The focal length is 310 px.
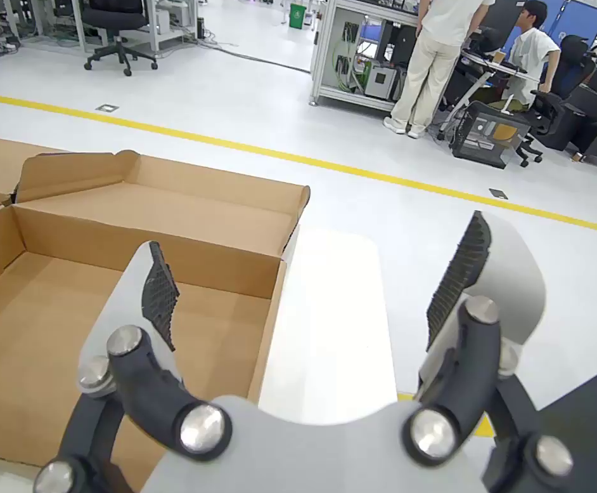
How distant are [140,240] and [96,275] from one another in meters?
0.07

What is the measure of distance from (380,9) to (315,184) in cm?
185.1

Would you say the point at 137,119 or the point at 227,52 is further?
the point at 227,52

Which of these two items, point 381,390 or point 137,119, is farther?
point 137,119

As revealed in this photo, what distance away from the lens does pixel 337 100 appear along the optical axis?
3.11 metres

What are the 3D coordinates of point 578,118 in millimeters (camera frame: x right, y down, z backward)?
(3126, -1412, -2953)

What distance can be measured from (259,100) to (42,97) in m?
1.63

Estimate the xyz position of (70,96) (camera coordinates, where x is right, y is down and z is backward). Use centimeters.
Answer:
(-175.3, -114.1, -230.1)

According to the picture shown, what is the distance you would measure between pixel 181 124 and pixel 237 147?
488 millimetres

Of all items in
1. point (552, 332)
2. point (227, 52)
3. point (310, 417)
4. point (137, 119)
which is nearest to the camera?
point (310, 417)

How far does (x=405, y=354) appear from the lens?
1.17 meters

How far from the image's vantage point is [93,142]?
6.177 feet

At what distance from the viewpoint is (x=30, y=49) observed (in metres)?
2.94

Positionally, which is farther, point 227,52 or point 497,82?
point 227,52

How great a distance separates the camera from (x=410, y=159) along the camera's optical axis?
236.3 cm

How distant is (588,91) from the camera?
279.0 cm

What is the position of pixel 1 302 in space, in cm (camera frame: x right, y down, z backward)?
(-31.2, 5.9, -33.0)

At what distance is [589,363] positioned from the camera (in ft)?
4.03

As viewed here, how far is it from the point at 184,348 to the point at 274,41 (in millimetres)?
5176

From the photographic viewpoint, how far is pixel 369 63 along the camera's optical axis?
9.228 ft

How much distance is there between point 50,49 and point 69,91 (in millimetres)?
1261

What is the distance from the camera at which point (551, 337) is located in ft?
4.29

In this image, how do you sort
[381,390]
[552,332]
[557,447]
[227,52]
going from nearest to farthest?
[557,447] < [381,390] < [552,332] < [227,52]
